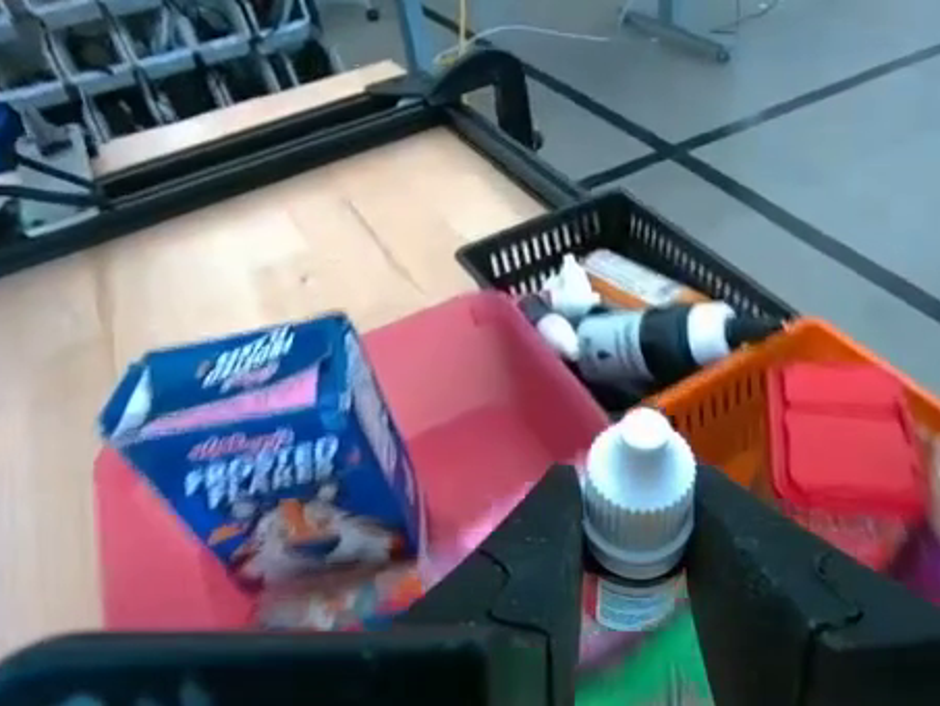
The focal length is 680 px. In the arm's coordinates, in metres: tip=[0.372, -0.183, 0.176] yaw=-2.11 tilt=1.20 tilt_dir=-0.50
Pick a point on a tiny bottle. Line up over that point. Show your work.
Tiny bottle: pixel (638, 478)
Where the gripper would land: (637, 652)
Error right in the image ~ 0.001 m
Error up in the image ~ -0.013 m (as if seen from straight overhead; perspective puts the point's pixel above the landing spot)
Image right, in the arm's axes = (cos(yaw), sin(yaw)) = (cos(-2.11), sin(-2.11)) = (-0.513, -0.858)
Image up, in the arm's axes = (-sin(yaw), cos(yaw)) = (0.858, -0.513)
Move = error right * image right + error up * image up = 0.001 * (-0.513, -0.858) + (-0.013) * (0.858, -0.513) = (-0.012, 0.006) m
Goal = tip + move = (0.372, -0.183) + (-0.012, 0.006) = (0.360, -0.177) m
Length of the move = sqrt((-0.012)**2 + 0.006**2) = 0.013 m
Lined up already (within 0.02 m)? 0.013 < 0.02, so yes
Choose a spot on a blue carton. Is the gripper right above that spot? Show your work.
Blue carton: pixel (247, 422)
Where the gripper would land: (637, 652)
Error right in the image ~ -0.111 m
Error up in the image ~ 0.073 m
Image right, in the arm's axes = (cos(yaw), sin(yaw)) = (cos(-2.11), sin(-2.11)) = (-0.513, -0.858)
Image up, in the arm's axes = (-sin(yaw), cos(yaw)) = (0.858, -0.513)
Move = error right * image right + error up * image up = -0.111 * (-0.513, -0.858) + 0.073 * (0.858, -0.513) = (0.120, 0.058) m
Goal = tip + move = (0.372, -0.183) + (0.120, 0.058) = (0.492, -0.125) m
Length of the move = sqrt(0.120**2 + 0.058**2) = 0.133 m
Lined up (within 0.02 m)? 0.133 >= 0.02, so no
